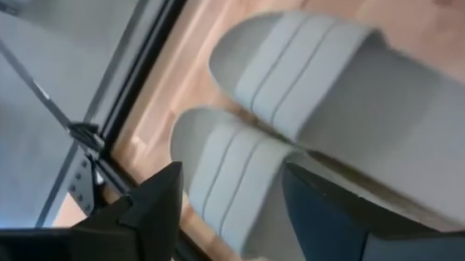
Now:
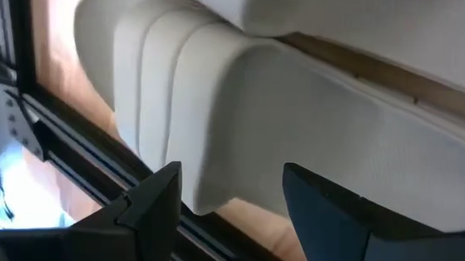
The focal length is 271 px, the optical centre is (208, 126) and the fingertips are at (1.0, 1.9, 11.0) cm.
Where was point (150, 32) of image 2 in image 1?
[236, 138]
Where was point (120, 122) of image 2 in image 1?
[194, 190]
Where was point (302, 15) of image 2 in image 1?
[326, 141]
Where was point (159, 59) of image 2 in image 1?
[239, 152]
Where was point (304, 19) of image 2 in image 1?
[327, 143]
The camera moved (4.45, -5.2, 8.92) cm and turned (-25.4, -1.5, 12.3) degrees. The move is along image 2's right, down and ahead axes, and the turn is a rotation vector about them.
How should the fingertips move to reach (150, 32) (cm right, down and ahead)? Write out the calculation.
Match in image 1: (236, 138)
Lens distortion: small
Without the rotation = (236, 138) rotated by (25.4, 1.5, -12.3) degrees = (234, 5)
Shift in x = 234 − 150 = 84 px
Pixels from centre = 234 − 208 = 26 px
Depth = (focal length × move right − pixels from centre × move ahead) / shift = (271 × 4.45 − 26 × 8.92) / 84 = (1205.95 − 231.92) / 84 = 974.03 / 84 = 11.6 cm
Right of the camera = (x − centre x) × depth / focal length = (150 − 208) × 11.6 / 271 = -2.5 cm
Down from the camera = (y − centre y) × depth / focal length = (32 − 126) × 11.6 / 271 = -4.0 cm
Offset = (right, down, depth) − fingertips = (-2.5, -4.0, 11.6) − (1.0, 1.9, 11.0) = (-3.5, -5.9, 0.6) cm
Between the fingers? no
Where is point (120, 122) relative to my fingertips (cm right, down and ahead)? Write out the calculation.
Match in image 1: (194, 190)
Lens distortion: small
Without the rotation = (194, 190) rotated by (25.4, 1.5, -12.3) degrees = (202, 70)
Shift in x = 202 − 120 = 82 px
Pixels from centre = 202 − 208 = -6 px
Depth = (focal length × move right − pixels from centre × move ahead) / shift = (271 × 4.45 − (-6) × 8.92) / 82 = (1205.95 − (-53.52)) / 82 = 1259.47 / 82 = 15.4 cm
Right of the camera = (x − centre x) × depth / focal length = (120 − 208) × 15.4 / 271 = -5.0 cm
Down from the camera = (y − centre y) × depth / focal length = (122 − 126) × 15.4 / 271 = -0.2 cm
Offset = (right, down, depth) − fingertips = (-5.0, -0.2, 15.4) − (1.0, 1.9, 11.0) = (-6.0, -2.1, 4.4) cm
Between the fingers? no
